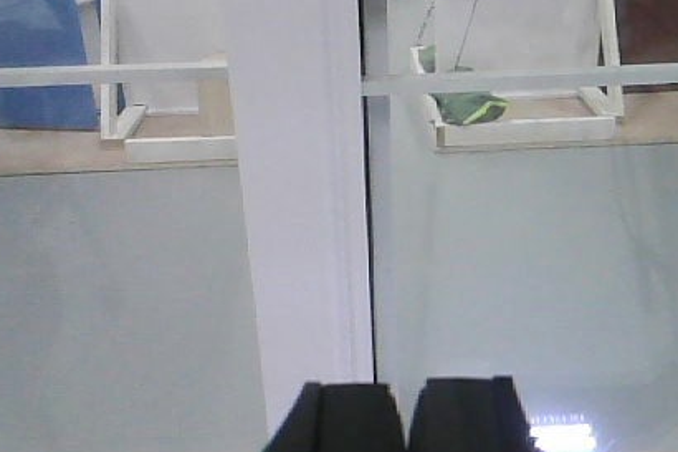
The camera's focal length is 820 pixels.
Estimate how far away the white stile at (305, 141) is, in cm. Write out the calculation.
True size ≈ 7.4 cm
Opposite edges: (238, 149), (361, 135)
Apparent size = √((361 - 238)² + (149 - 135)²) = 124 px
Distance from the camera = focal length · true size / apparent size = 820 · 7.4 / 124 = 48.9 cm
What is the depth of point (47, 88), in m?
0.521
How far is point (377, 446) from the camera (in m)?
0.098
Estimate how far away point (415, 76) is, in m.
0.500
